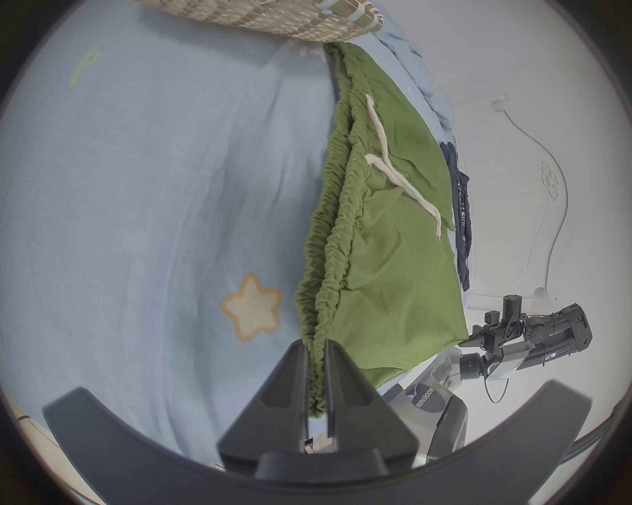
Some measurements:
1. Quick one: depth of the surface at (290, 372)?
6.4 centimeters
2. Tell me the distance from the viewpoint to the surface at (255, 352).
8.9 centimeters
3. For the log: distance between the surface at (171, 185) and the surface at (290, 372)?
10.4 centimeters
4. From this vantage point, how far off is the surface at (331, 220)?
11.1 centimeters
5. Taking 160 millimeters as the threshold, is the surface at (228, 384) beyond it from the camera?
nope
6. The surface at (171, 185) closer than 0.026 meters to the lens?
nope
